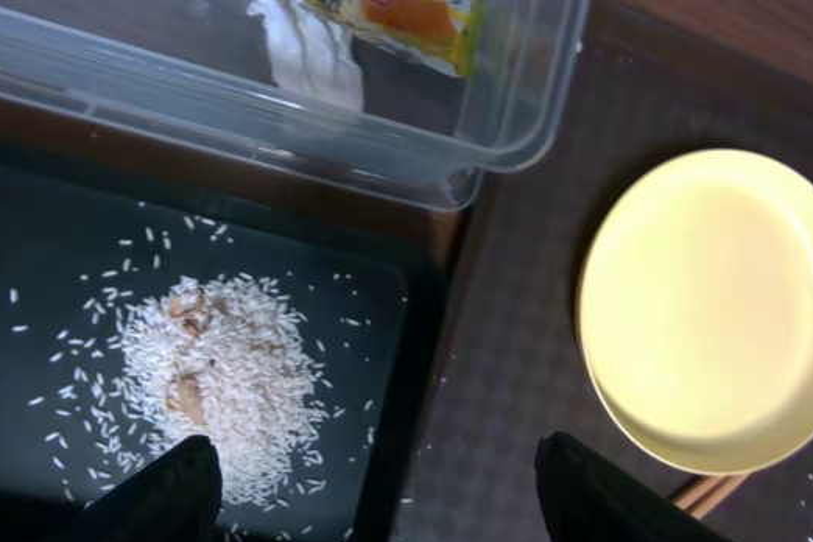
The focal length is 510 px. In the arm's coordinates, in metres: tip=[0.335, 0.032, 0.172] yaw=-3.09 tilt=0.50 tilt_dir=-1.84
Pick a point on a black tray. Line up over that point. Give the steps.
Black tray: pixel (44, 228)
Going straight down, the gripper lands at: (315, 349)
Error right in the image ≈ -0.136 m
Error up in the image ≈ 0.062 m
Image right, in the arm's axes = (cos(yaw), sin(yaw)) = (cos(-3.09), sin(-3.09)) = (-0.999, -0.052)
Image up, in the arm's axes = (-sin(yaw), cos(yaw)) = (0.052, -0.999)
Move = error right × image right + error up × image up = -0.136 × (-0.999, -0.052) + 0.062 × (0.052, -0.999) = (0.139, -0.055) m
Target = tip + move = (0.335, 0.032) + (0.139, -0.055) = (0.474, -0.023) m
Length of the move = √(0.139² + (-0.055)²) = 0.149 m
Lined up before the move (within 0.02 m)? 0.149 ≥ 0.02, so no
